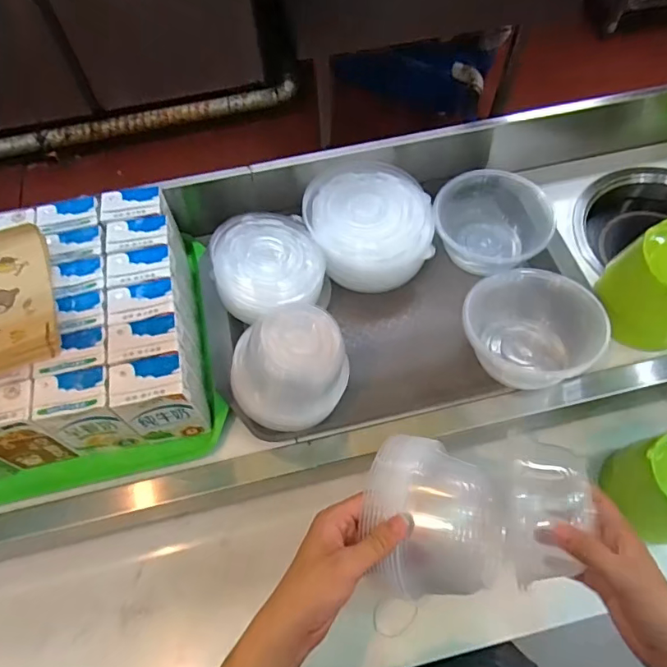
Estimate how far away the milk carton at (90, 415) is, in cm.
48.2
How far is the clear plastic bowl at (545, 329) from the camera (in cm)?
53.0
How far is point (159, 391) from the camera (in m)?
0.460
